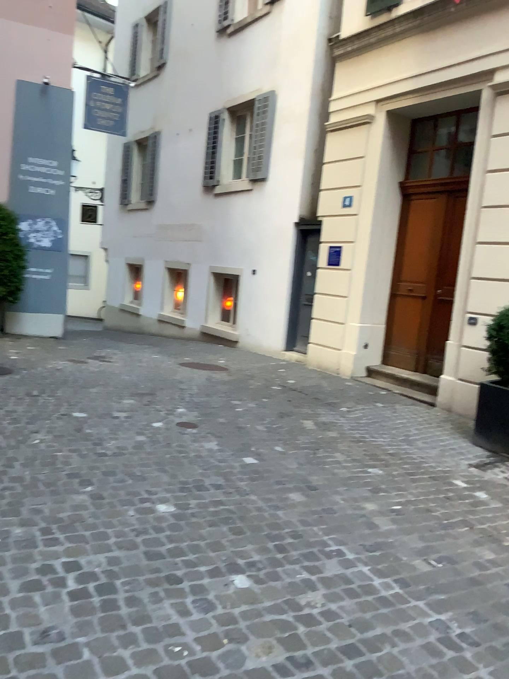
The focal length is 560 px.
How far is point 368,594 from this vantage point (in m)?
2.49

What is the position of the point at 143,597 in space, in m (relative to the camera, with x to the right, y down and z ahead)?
(-0.43, 1.03, 2.19)

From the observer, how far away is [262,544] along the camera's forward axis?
2.80 meters

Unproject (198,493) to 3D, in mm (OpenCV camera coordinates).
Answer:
(-316, 932, 3260)

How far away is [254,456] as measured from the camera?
413cm

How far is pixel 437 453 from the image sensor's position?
475cm

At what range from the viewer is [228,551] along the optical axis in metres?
2.66

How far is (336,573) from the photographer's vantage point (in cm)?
263

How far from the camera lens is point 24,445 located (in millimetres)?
3518

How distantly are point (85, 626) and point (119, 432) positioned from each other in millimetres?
2229

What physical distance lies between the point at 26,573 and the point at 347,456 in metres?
2.72

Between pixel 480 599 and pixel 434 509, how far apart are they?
105 centimetres

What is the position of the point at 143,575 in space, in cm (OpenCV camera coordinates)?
(-46, 101, 233)

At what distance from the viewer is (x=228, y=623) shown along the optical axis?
2123 mm

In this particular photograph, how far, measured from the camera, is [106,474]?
329 centimetres

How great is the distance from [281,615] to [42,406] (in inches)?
113
